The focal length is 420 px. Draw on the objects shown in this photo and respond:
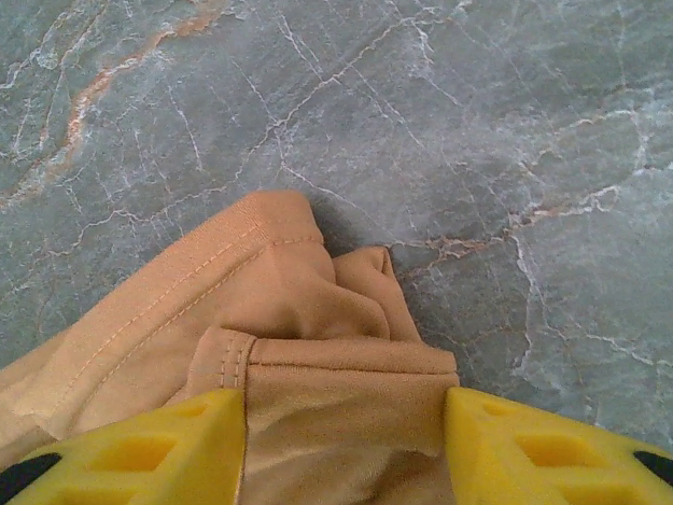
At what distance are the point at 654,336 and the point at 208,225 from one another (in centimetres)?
11.9

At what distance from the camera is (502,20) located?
109 millimetres

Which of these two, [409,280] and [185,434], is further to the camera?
[409,280]

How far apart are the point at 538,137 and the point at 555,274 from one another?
3.7 centimetres

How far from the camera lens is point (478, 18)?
0.362 ft

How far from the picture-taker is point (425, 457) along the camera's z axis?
0.101 metres

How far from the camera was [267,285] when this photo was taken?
0.342 ft

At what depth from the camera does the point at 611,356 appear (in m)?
0.110

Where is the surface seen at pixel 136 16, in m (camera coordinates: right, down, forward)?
(-0.068, -0.080, 0.142)

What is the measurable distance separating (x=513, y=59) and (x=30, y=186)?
0.178m

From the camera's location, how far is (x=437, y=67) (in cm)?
11.5

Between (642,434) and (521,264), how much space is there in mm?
54

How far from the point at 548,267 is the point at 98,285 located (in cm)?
15.5

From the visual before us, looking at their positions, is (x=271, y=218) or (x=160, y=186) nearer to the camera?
(x=271, y=218)

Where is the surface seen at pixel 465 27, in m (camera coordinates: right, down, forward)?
(0.035, -0.061, 0.112)

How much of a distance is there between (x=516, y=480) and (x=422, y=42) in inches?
4.20

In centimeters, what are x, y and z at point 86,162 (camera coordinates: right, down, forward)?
(-9.3, -3.4, 15.6)

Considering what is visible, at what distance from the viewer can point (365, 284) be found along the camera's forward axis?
0.112 m

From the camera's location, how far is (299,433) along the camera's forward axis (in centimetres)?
9.8

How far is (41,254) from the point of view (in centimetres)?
16.8

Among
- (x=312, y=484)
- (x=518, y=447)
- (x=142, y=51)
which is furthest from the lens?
(x=142, y=51)

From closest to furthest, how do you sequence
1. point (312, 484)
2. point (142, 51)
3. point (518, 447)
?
1. point (518, 447)
2. point (312, 484)
3. point (142, 51)

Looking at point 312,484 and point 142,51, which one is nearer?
point 312,484
